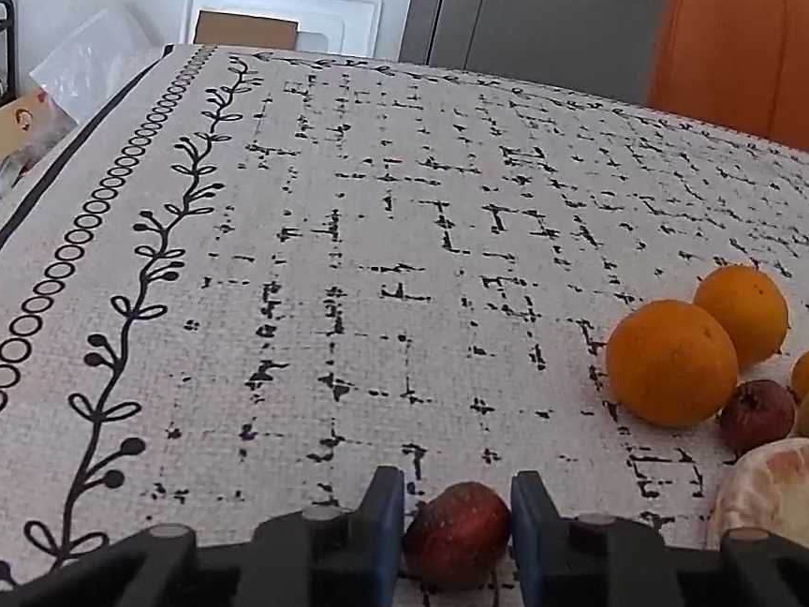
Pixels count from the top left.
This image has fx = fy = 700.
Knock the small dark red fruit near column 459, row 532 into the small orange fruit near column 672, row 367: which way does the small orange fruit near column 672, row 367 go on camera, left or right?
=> Right
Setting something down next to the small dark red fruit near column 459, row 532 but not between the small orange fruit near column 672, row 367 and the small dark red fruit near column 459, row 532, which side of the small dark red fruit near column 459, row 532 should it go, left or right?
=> Left
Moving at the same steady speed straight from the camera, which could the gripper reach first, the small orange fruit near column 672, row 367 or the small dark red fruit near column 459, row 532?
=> The small dark red fruit
